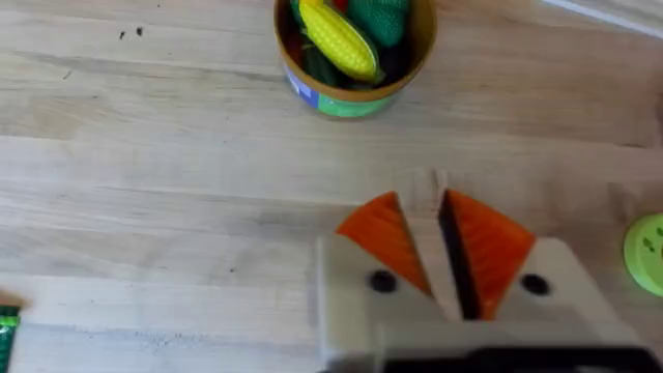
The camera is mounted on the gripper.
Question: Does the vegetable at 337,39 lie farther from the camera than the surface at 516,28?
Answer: Nope

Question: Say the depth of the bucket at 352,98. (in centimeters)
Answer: About 32.2 cm

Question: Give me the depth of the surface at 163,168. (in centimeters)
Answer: About 39.1 cm

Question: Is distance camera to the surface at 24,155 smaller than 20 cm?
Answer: Nope

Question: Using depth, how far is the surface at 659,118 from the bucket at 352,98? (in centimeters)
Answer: About 36.7 cm

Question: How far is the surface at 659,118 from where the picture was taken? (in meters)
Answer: About 0.425 m

